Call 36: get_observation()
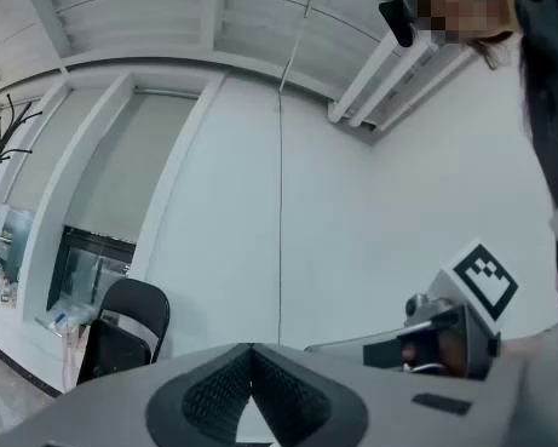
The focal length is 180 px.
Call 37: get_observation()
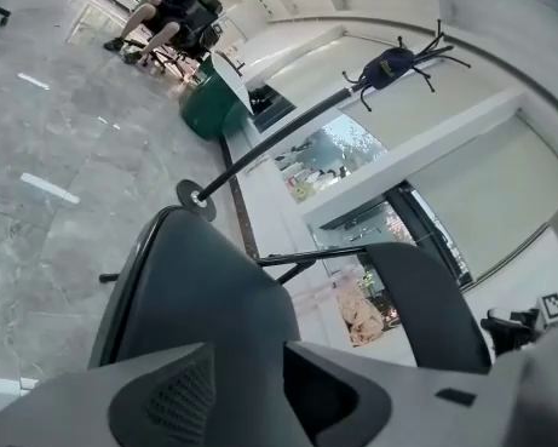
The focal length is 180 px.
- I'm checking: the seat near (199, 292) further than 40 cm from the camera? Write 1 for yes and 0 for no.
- 0
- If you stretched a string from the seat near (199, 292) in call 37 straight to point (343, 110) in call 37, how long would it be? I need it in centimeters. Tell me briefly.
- Looks like 188.6 cm.
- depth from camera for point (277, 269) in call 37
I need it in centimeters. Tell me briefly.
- About 105.9 cm from the camera.
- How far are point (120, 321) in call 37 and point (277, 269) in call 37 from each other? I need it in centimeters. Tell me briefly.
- roughly 99.3 cm
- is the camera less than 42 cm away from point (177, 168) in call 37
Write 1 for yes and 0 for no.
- 0
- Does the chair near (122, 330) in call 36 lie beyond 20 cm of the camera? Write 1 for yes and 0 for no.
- 1
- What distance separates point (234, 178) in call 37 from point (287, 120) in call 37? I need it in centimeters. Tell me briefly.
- Close to 74.9 cm.
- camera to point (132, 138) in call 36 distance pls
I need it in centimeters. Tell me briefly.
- Approximately 114.3 cm.
